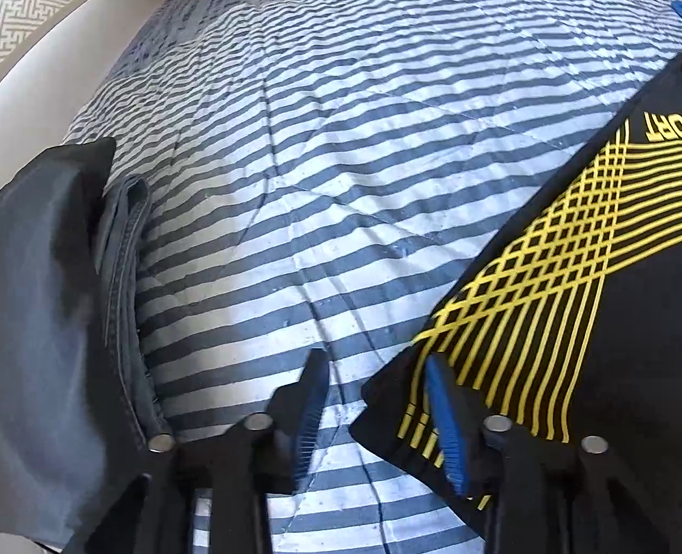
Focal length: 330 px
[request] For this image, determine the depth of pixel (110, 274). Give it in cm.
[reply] Approximately 15.8 cm.
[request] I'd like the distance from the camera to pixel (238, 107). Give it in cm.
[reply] Around 25.7 cm.
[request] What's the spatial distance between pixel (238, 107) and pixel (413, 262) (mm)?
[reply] It comes to 210 mm.
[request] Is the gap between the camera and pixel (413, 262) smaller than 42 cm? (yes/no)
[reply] yes
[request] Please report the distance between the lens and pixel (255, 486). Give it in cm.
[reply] Pixel (255, 486) sits about 5.9 cm away.
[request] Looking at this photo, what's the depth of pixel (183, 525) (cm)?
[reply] Pixel (183, 525) sits about 5.1 cm away.
